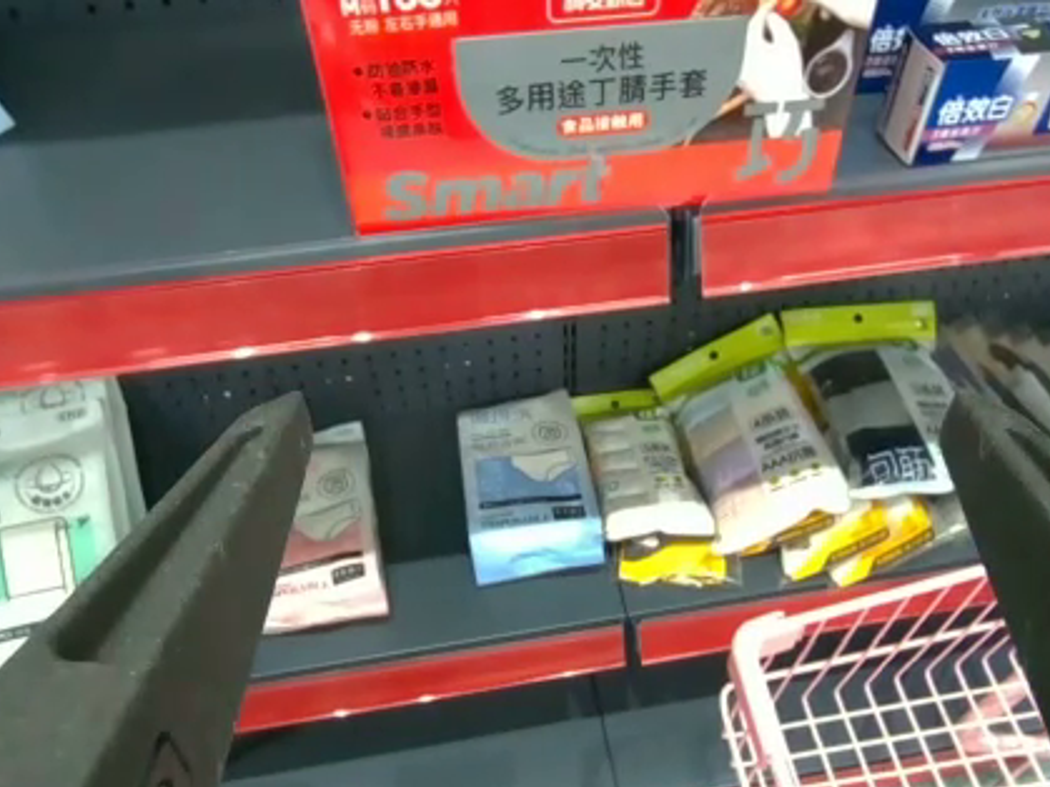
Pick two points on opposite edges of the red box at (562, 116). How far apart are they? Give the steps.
Physical size ≈ 22.4 cm
Edge pixels: (329, 116), (845, 116)
Size in pixels = 845 - 329 = 516 px
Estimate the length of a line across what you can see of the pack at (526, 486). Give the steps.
Physical size ≈ 11.1 cm
Edge pixels: (466, 498), (586, 476)
Size in pixels = sqrt((586 - 466)^2 + (498 - 476)^2) = 122 px
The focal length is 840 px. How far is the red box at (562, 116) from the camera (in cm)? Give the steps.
Distance from the camera = focal length * physical size / size in pixels = 840 * 22.4 / 516 = 36.5 cm
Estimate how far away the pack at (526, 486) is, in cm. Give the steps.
Distance from the camera = focal length * physical size / size in pixels = 840 * 11.1 / 122 = 76.4 cm
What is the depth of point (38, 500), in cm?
69.0
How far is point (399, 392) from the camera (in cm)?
82.7
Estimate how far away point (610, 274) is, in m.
0.396
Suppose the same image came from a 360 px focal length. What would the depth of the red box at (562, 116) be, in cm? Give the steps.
Distance from the camera = focal length * physical size / size in pixels = 360 * 22.4 / 516 = 15.6 cm
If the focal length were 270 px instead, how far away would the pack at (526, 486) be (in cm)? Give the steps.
Distance from the camera = focal length * physical size / size in pixels = 270 * 11.1 / 122 = 24.6 cm
